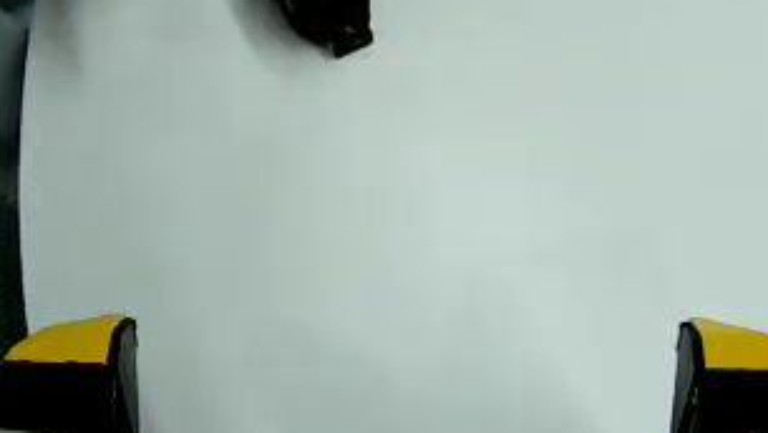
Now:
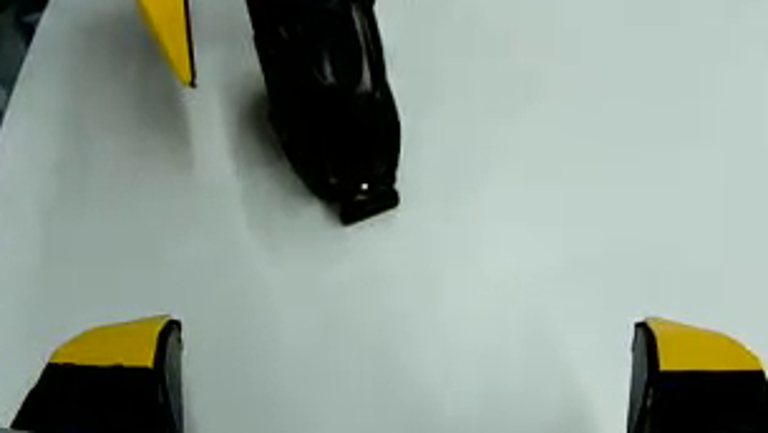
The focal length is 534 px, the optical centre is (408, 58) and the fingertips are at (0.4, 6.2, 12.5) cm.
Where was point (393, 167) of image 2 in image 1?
[367, 15]
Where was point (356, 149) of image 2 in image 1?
out of view
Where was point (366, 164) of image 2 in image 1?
[348, 12]
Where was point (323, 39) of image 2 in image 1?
out of view
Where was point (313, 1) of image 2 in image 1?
out of view
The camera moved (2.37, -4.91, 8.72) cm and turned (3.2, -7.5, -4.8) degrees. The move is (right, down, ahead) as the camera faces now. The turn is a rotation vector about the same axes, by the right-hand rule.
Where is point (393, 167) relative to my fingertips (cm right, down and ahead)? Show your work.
In image 1: (367, 15)
Lens distortion: small
With the camera's turn undone = (367, 15) rotated by (-3.2, 7.5, 4.8) degrees = (439, 45)
Disparity in y = 45 - 167 = -122 px
Pixels from centre = 45 - 58 = -13 px
Depth = (focal length · move down - pixels from centre · move ahead) / disparity = (534 · (-4.91) - (-13) · 8.72) / (-122) = (-2621.94 - (-113.36)) / (-122) = -2508.58 / (-122) = 20.6 cm
Right of the camera = (x - centre x) · depth / focal length = (393 - 408) · 20.6 / 534 = -0.6 cm
Down from the camera = (y - centre y) · depth / focal length = (167 - 58) · 20.6 / 534 = 4.2 cm
From the fingertips = (right, down, depth) - fingertips = (-0.6, 4.2, 20.6) - (0.4, 6.2, 12.5) = (-1.0, -2.0, 8.1) cm
If I closed now, would that point be between the fingertips? no
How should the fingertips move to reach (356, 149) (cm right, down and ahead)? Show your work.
In image 1: out of view, so can't triangulate
Estimated depth ≈ 19.3 cm
Right of the camera = (x - centre x) · depth / focal length = (356 - 408) · 19.3 / 534 = -1.9 cm
Down from the camera = (y - centre y) · depth / focal length = (149 - 58) · 19.3 / 534 = 3.3 cm
From the fingertips = (right, down, depth) - fingertips = (-1.9, 3.3, 19.3) - (0.4, 6.2, 12.5) = (-2.3, -2.9, 6.8) cm
If I closed now, would that point be between the fingertips? no
